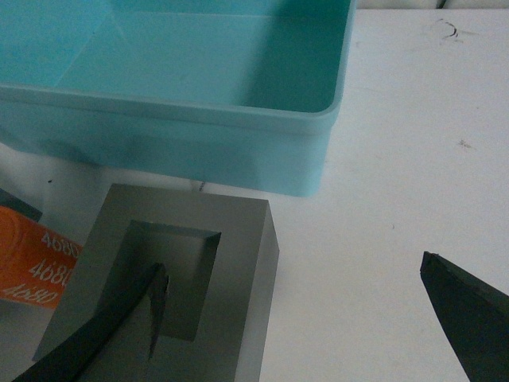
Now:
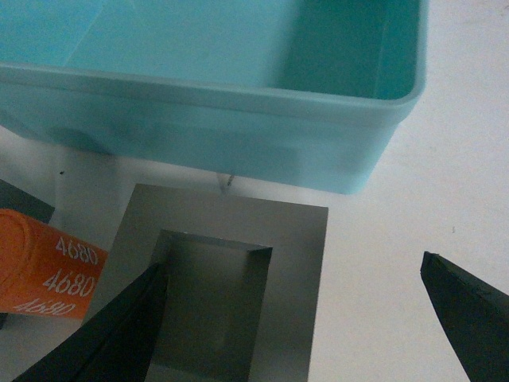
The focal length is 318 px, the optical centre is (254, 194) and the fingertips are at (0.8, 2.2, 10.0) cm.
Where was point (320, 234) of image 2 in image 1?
[260, 221]
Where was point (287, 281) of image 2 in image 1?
[231, 259]
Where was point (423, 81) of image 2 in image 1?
[339, 96]
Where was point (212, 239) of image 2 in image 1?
[173, 227]
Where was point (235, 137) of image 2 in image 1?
[201, 146]
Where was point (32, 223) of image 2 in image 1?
[21, 218]
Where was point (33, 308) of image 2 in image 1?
[19, 293]
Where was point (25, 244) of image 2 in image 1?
[14, 236]
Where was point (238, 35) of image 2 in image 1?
[213, 57]
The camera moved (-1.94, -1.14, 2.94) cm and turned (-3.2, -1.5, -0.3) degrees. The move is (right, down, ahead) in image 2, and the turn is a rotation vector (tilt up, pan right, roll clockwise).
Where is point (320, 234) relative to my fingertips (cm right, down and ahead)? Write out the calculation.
Match in image 1: (260, 221)
Lens distortion: small
Without the rotation = (260, 221) rotated by (3.2, 1.5, 0.3) degrees = (268, 203)
Shift in x = 268 - 320 = -52 px
Pixels from centre = 268 - 254 = 14 px
Depth = (focal length · move right - pixels from centre · move ahead) / shift = (318 · (-1.94) - 14 · 2.94) / (-52) = (-616.92 - 41.16) / (-52) = -658.08 / (-52) = 12.7 cm
Right of the camera = (x - centre x) · depth / focal length = (320 - 254) · 12.7 / 318 = 2.6 cm
Down from the camera = (y - centre y) · depth / focal length = (234 - 194) · 12.7 / 318 = 1.6 cm
From the fingertips = (right, down, depth) - fingertips = (2.6, 1.6, 12.7) - (0.8, 2.2, 10.0) = (1.8, -0.6, 2.7) cm
Between the fingers? no
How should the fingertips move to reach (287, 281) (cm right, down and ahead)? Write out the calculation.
Match in image 1: (231, 259)
Lens distortion: small
Without the rotation = (231, 259) rotated by (3.2, 1.5, 0.3) degrees = (239, 241)
Shift in x = 239 - 287 = -48 px
Pixels from centre = 239 - 254 = -15 px
Depth = (focal length · move right - pixels from centre · move ahead) / shift = (318 · (-1.94) - (-15) · 2.94) / (-48) = (-616.92 - (-44.1)) / (-48) = -572.82 / (-48) = 11.9 cm
Right of the camera = (x - centre x) · depth / focal length = (287 - 254) · 11.9 / 318 = 1.2 cm
Down from the camera = (y - centre y) · depth / focal length = (281 - 194) · 11.9 / 318 = 3.3 cm
From the fingertips = (right, down, depth) - fingertips = (1.2, 3.3, 11.9) - (0.8, 2.2, 10.0) = (0.4, 1.1, 1.9) cm
Between the fingers? maybe
